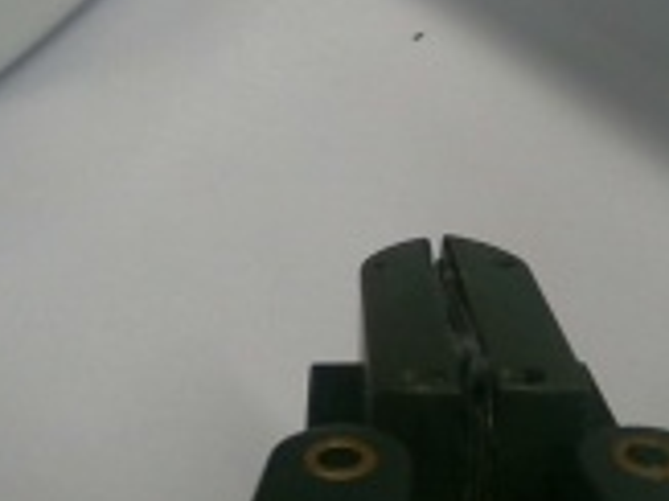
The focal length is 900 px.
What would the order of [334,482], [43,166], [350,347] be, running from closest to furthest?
[334,482], [350,347], [43,166]

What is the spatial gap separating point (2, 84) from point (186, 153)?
5.6 cm

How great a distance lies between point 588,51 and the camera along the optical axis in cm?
20.9

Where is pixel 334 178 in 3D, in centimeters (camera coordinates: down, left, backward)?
(-1.6, 0.0, -19.9)

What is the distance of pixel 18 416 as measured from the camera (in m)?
0.18

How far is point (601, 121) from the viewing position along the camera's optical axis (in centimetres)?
19.8

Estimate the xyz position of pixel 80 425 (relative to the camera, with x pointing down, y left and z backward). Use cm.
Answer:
(3.5, 5.0, -17.7)

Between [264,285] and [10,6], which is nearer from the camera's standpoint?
[264,285]

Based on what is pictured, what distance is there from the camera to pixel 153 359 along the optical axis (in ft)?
0.60

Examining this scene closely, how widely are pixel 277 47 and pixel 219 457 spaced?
103mm

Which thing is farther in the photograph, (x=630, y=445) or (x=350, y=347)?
(x=350, y=347)

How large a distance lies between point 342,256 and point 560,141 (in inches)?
2.17

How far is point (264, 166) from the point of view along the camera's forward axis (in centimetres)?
20.4

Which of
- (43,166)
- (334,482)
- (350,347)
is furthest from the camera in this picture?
(43,166)

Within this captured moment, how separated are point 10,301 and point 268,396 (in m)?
0.06

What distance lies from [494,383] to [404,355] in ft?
0.03

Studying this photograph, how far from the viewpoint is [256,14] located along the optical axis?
0.749 ft

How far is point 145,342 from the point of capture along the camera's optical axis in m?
0.18

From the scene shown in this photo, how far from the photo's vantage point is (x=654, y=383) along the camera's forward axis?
0.546 feet

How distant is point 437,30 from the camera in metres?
0.22

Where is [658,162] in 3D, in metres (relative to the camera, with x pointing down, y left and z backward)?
(-0.019, -0.070, -0.191)

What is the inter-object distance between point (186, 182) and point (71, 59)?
5.2 cm
